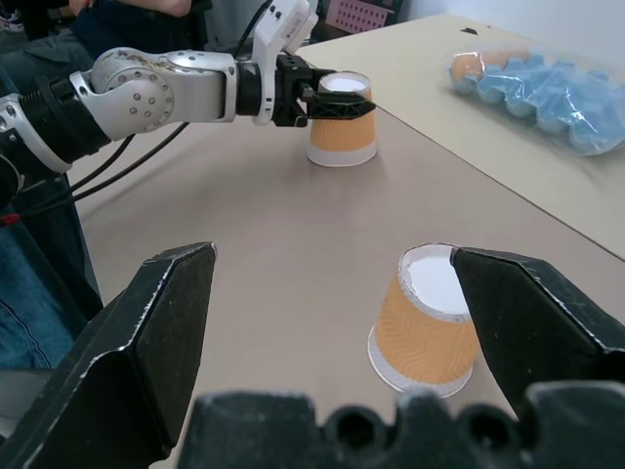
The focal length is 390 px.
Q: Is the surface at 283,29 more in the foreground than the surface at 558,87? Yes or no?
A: yes
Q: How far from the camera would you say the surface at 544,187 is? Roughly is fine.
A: 39 centimeters
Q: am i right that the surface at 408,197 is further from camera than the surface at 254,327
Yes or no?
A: yes
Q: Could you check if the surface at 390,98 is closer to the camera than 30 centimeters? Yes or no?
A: no
